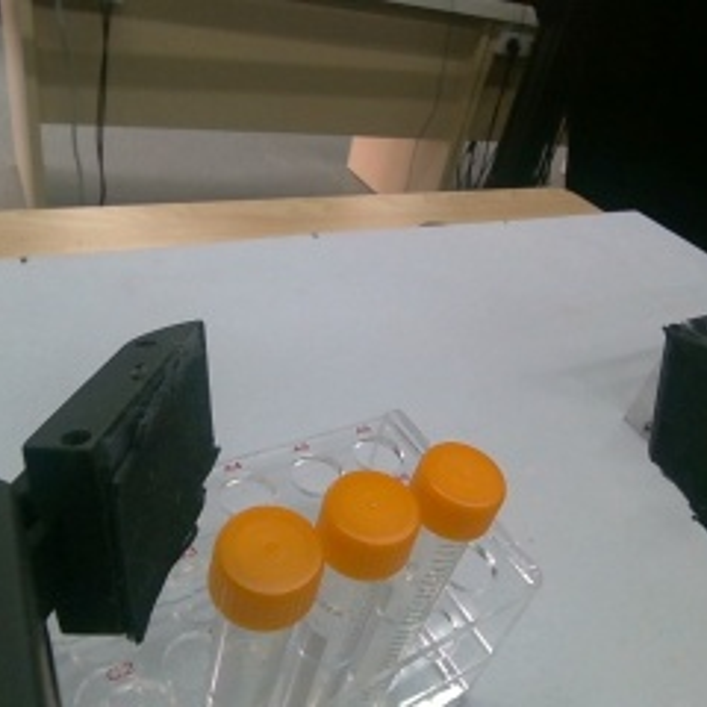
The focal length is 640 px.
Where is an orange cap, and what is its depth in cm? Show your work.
Pixel: (266, 567)
Endpoints: (266, 508), (266, 628)
Size in the image = 628 − 508 = 120 px
Actual size ≈ 2.2 cm
Distance = focal length × actual size / size in the image = 640 × 2.2 / 120 = 11.7 cm
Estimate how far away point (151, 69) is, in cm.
143.8
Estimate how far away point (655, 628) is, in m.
0.271
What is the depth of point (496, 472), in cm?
14.8
